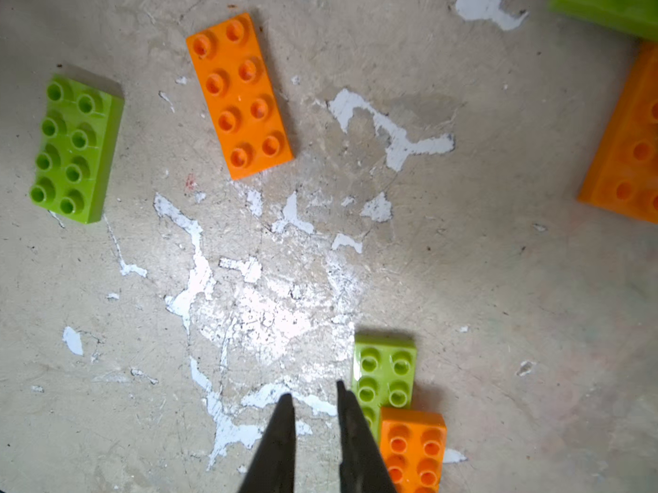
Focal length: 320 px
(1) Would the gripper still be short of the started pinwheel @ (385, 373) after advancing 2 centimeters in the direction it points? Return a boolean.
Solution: true
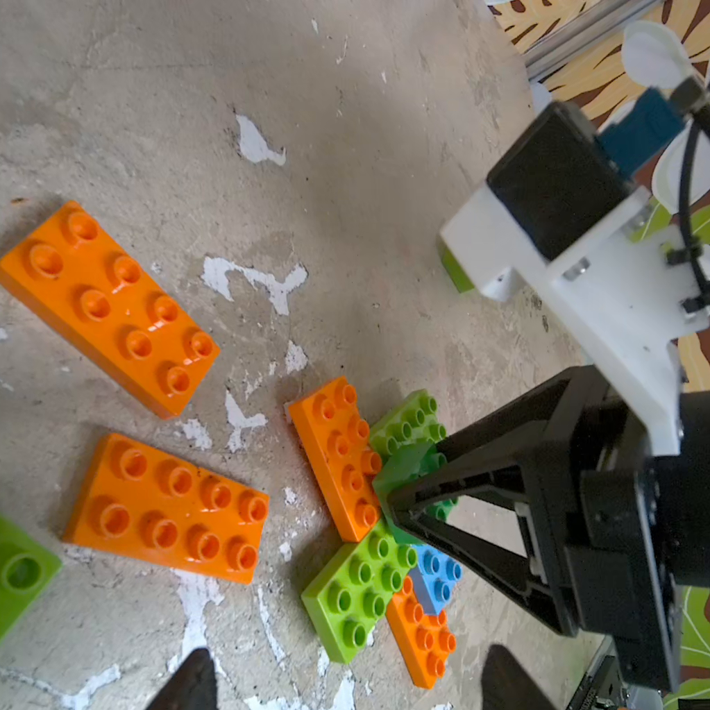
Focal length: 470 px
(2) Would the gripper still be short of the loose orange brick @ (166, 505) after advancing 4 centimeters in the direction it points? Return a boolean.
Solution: true
